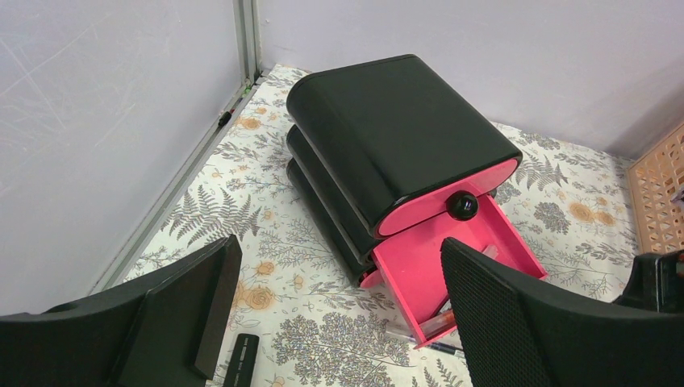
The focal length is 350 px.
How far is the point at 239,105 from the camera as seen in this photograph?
0.64 meters

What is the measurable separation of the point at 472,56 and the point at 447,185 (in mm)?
389

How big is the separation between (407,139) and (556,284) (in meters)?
0.32

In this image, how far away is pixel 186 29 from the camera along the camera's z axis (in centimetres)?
48.3

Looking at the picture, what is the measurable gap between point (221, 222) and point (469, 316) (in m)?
0.41

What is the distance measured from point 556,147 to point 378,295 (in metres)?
0.48

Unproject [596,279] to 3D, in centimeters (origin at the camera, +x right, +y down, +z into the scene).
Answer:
(36.2, 11.8, 49.1)

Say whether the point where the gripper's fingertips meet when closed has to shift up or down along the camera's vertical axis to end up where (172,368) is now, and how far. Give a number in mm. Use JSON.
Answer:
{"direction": "down", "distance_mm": 26}

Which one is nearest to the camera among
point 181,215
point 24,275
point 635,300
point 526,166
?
point 635,300

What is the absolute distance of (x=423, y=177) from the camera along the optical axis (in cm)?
31.3

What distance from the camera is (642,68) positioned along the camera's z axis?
552 mm

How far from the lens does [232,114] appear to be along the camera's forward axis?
0.66 metres

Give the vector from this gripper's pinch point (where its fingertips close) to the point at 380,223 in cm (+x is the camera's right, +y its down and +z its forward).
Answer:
(3.5, 0.5, 16.2)

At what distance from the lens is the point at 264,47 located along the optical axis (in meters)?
0.69

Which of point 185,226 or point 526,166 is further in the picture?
point 526,166

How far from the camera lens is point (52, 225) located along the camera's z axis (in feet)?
1.16

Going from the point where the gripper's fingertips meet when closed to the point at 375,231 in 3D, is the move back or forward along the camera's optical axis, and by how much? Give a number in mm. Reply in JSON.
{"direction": "forward", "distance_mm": 169}

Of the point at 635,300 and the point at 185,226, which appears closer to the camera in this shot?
the point at 635,300

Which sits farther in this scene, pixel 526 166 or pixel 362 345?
pixel 526 166

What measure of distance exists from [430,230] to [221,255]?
0.32 meters

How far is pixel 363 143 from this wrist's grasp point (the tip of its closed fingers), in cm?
19.9

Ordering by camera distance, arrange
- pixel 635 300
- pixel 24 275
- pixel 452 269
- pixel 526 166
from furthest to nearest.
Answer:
pixel 526 166, pixel 24 275, pixel 635 300, pixel 452 269

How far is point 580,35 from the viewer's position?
0.54 meters

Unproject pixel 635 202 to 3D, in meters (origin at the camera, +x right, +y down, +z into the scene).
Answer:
(0.499, 0.009, 0.587)

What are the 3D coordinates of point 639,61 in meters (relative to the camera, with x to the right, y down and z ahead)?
(0.469, -0.215, 0.544)

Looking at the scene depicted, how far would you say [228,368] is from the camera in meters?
0.35

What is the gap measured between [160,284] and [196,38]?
523mm
